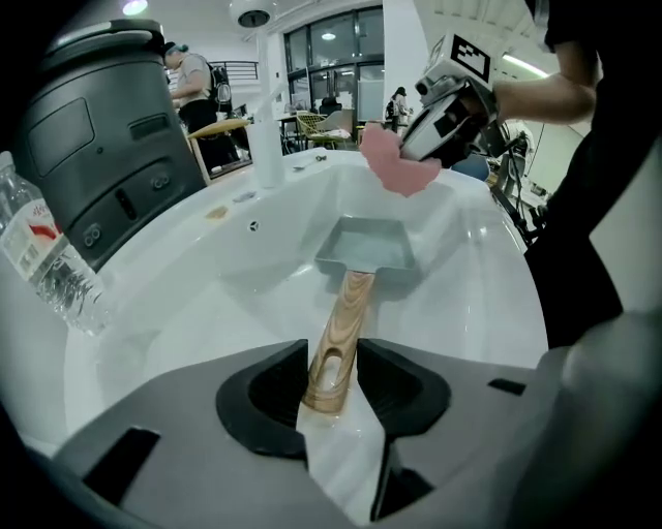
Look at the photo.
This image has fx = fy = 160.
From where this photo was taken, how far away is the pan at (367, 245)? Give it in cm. 35.0 cm.
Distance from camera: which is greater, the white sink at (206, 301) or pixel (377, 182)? Pixel (377, 182).
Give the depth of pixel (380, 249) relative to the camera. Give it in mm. 338 mm.
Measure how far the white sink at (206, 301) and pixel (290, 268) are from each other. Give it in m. 0.175 m.
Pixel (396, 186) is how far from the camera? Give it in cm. 17.3 cm.
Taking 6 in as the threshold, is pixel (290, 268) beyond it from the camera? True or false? True.
